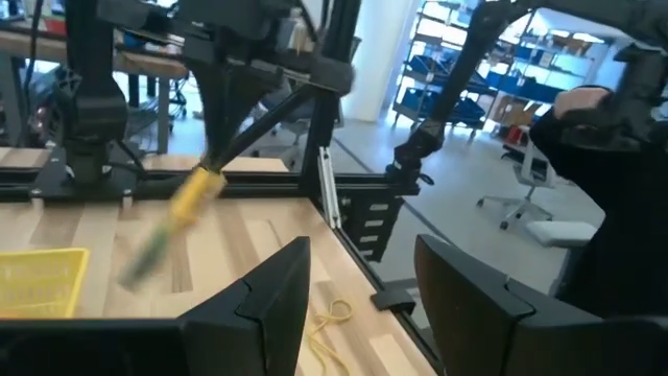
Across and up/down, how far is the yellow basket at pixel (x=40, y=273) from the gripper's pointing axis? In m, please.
left: 0.299 meters, down: 0.130 meters
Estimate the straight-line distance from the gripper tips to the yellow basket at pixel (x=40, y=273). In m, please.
approximately 0.373 meters
